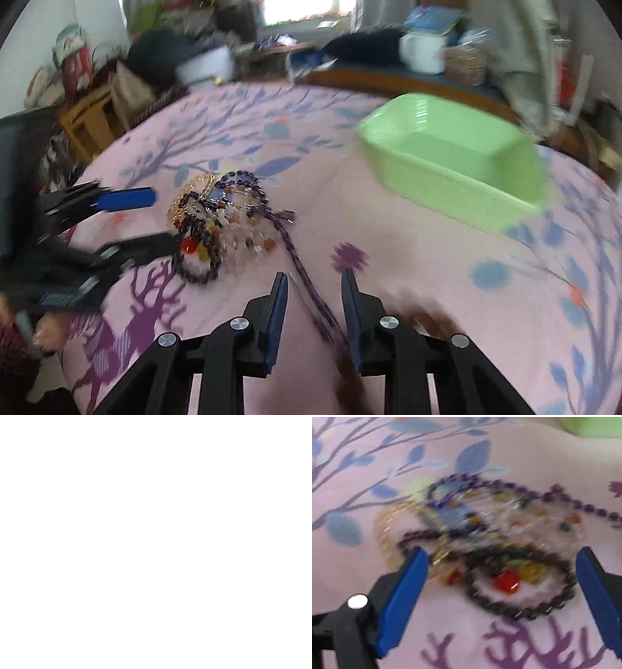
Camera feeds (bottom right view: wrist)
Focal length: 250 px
Distance (the spot at pixel column 353, row 621, the spot at pixel column 350, row 532) (cm):
13.2
lens-to-spot at pixel column 350, row 532 distance (cm):
18.7
larger camera distance the spot at pixel column 415, row 588 or the spot at pixel column 513, row 614:
spot at pixel column 513, row 614
closer: the spot at pixel column 488, row 668 or the spot at pixel column 587, row 422:
spot at pixel column 488, row 668
camera-to-spot at pixel column 370, row 529 distance (cm):
18.8
